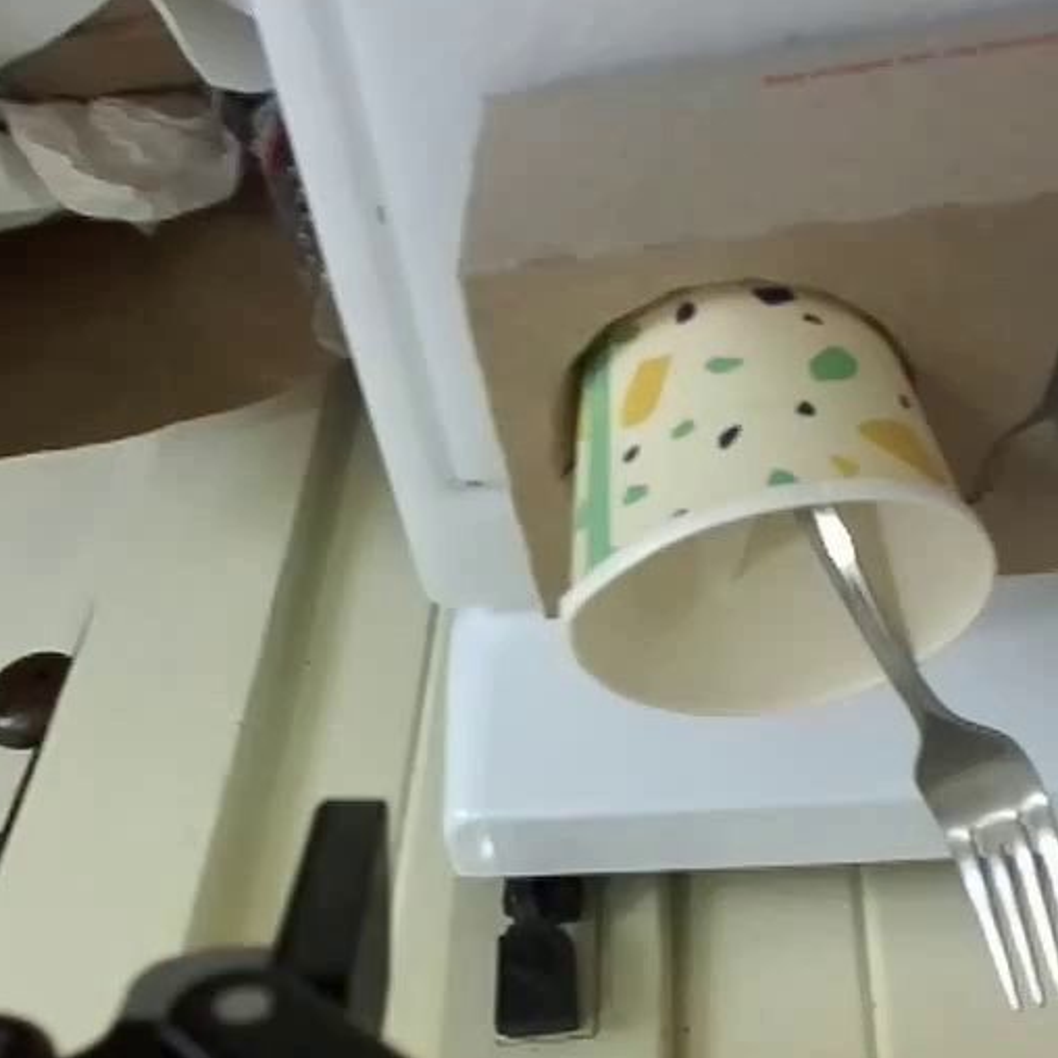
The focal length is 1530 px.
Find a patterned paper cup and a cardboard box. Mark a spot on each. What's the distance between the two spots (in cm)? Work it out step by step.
Patterned paper cup: pixel (748, 407), depth ≈ 30.2 cm
Cardboard box: pixel (942, 173), depth ≈ 30.8 cm
Difference in the image plane ≈ 6.2 cm
Depth difference = 30.8 - 30.2 = 0.6 cm
Distance = √(difference in the image plane² + depth difference²) = √(6.2² + 0.6²) = 6.2 cm
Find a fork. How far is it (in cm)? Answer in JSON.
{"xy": [979, 777], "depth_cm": 34.2}
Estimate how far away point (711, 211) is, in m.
0.315
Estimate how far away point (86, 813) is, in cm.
59.5
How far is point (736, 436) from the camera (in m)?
0.299
